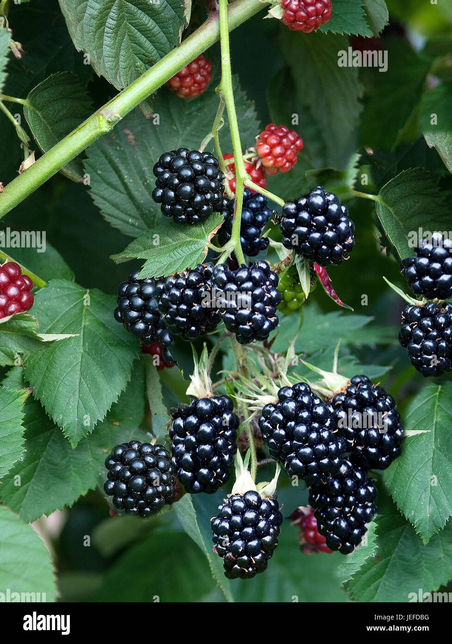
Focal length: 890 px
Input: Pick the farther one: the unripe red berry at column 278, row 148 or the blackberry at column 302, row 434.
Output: unripe red berry
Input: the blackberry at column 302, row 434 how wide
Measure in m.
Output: 0.026
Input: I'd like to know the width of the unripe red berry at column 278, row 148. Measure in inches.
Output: 0.6
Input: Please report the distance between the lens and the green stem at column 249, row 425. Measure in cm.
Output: 23.9
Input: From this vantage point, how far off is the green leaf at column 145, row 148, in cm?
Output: 26.3
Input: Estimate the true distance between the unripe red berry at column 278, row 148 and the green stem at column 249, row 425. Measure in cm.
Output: 8.1
